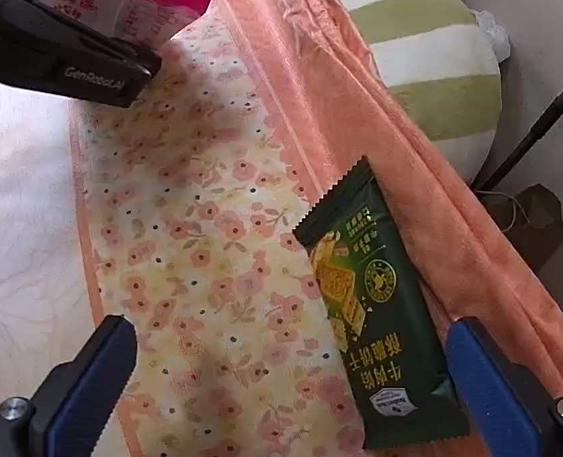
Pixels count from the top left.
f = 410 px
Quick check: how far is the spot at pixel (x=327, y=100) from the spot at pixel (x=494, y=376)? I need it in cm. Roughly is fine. Approximately 12 cm.
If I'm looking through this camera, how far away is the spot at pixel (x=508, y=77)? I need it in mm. It's about 650 mm away.
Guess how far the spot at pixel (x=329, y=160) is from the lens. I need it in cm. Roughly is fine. Approximately 19 cm.
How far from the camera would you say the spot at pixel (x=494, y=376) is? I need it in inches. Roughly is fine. It's 3 in away.
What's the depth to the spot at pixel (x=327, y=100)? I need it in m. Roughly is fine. Close to 0.16 m.
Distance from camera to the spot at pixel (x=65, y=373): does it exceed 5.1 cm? yes
